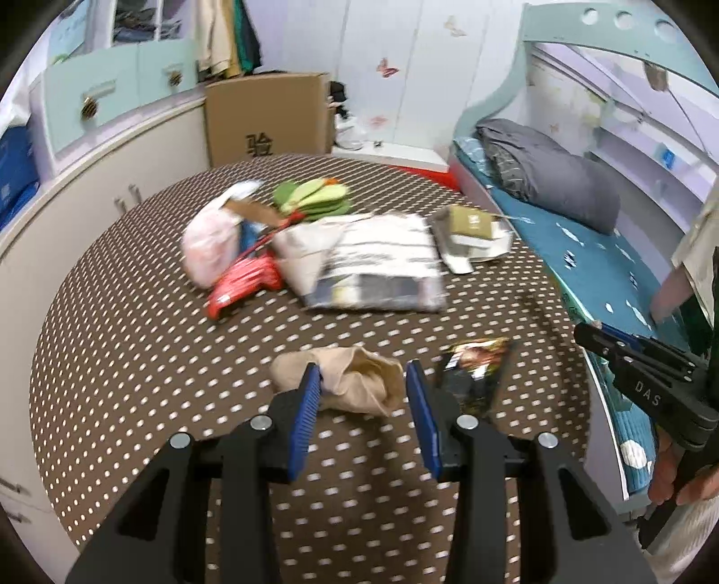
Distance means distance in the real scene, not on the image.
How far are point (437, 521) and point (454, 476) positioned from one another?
0.082 meters

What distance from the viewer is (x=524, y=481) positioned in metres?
0.058

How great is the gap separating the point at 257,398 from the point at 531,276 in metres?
0.274

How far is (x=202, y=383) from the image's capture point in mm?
146

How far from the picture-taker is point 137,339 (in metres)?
0.156

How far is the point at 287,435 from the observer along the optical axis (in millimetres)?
73

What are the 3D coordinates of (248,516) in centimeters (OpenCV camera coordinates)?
(-2.4, 4.6, 4.2)

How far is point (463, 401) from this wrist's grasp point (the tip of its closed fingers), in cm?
6.3

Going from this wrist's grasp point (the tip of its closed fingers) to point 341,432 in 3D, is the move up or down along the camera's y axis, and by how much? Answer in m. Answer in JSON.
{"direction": "down", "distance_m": 0.038}

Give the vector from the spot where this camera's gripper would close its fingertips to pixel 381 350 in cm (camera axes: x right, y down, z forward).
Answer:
(1.3, -0.2, 4.8)

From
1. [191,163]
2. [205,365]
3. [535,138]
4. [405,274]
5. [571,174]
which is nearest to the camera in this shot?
[205,365]

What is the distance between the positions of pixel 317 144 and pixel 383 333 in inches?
37.95

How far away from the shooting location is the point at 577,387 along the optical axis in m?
0.167

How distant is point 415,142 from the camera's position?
1.520 meters

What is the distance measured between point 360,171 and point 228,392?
0.339 metres

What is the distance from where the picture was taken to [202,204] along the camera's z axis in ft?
0.930

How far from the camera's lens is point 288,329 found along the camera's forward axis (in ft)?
0.597

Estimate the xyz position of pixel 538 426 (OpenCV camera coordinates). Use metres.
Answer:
(0.120, 0.086, 0.146)

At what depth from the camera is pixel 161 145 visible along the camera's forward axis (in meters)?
0.567

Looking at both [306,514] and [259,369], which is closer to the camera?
[306,514]

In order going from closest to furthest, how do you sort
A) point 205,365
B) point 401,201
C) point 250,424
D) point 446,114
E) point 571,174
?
point 250,424
point 205,365
point 401,201
point 571,174
point 446,114

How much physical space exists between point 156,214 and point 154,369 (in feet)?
0.758

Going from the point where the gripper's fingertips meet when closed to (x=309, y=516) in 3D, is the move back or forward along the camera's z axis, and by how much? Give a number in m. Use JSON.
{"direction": "back", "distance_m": 0.025}

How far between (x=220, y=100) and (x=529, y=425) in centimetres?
116.0

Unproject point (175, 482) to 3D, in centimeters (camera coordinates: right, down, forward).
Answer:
(-4.7, 4.6, 4.6)

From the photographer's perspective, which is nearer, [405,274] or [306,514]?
[306,514]

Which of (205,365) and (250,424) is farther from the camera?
(205,365)
